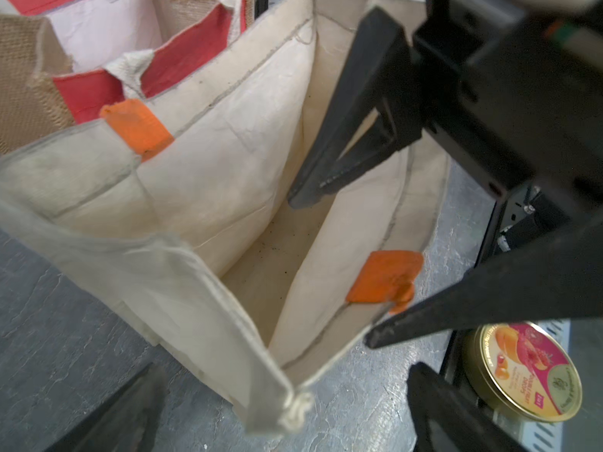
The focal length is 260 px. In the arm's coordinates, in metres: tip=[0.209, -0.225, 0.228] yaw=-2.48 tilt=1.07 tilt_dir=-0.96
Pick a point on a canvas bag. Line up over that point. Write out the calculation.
Canvas bag: pixel (64, 201)
Where the gripper would land: (268, 396)
Offset right in the picture ~ -0.102 m
Offset up in the picture ~ 0.061 m
Picture right, in the arm's axes = (cos(yaw), sin(yaw)) = (cos(-2.48), sin(-2.48)) = (-0.789, -0.614)
Picture up, in the arm's axes = (-sin(yaw), cos(yaw)) = (0.614, -0.789)
Move = offset right * picture right + offset up * picture up = -0.102 * (-0.789, -0.614) + 0.061 * (0.614, -0.789) = (0.118, 0.014) m
Target = tip + move = (0.209, -0.225) + (0.118, 0.014) = (0.327, -0.211) m
Length of the move = sqrt(0.118**2 + 0.014**2) = 0.119 m
Lined up already (within 0.02 m)? 0.119 >= 0.02, so no
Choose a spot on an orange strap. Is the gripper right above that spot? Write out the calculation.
Orange strap: pixel (130, 119)
Where the gripper would land: (268, 396)
Offset right in the picture ~ -0.093 m
Offset up in the picture ~ 0.121 m
Picture right, in the arm's axes = (cos(yaw), sin(yaw)) = (cos(-2.48), sin(-2.48)) = (-0.789, -0.614)
Picture up, in the arm's axes = (-sin(yaw), cos(yaw)) = (0.614, -0.789)
Move = offset right * picture right + offset up * picture up = -0.093 * (-0.789, -0.614) + 0.121 * (0.614, -0.789) = (0.148, -0.038) m
Target = tip + move = (0.209, -0.225) + (0.148, -0.038) = (0.357, -0.263) m
Length of the move = sqrt(0.148**2 + (-0.038)**2) = 0.153 m
Lined up (within 0.02 m)? 0.153 >= 0.02, so no
